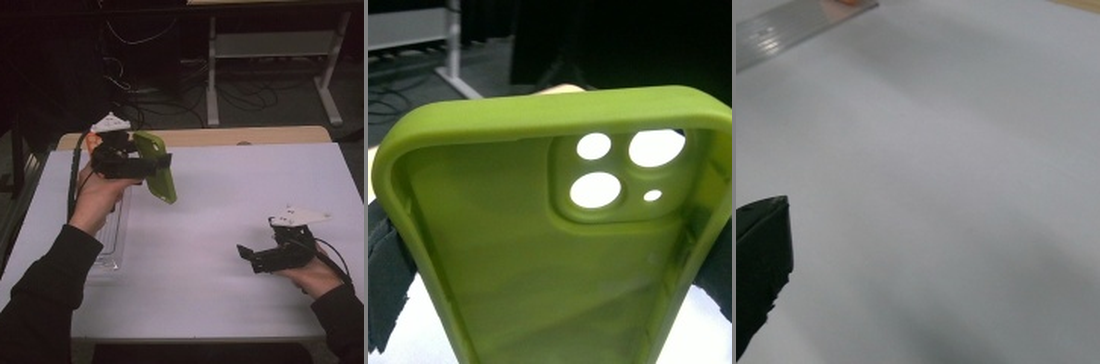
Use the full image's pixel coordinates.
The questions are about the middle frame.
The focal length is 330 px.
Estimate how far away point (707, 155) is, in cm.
6.9
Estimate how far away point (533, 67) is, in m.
1.628
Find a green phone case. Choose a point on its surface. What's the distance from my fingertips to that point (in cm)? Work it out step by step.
Where the fingertips would meet: at (550, 203), depth ≈ 11.4 cm
Green phone case: at (543, 250), depth ≈ 8.4 cm
Forward = object depth - fingertip depth = 8.4 - 11.4 = -3.0 cm
Right of the fingertips ≈ -0.4 cm
Down from the fingertips ≈ 1.0 cm
Distance = sqrt(forward^2 + right^2 + down^2) = sqrt((-3.0)^2 + (-0.4)^2 + 1.0^2) = 3.2 cm
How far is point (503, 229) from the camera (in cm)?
8.0
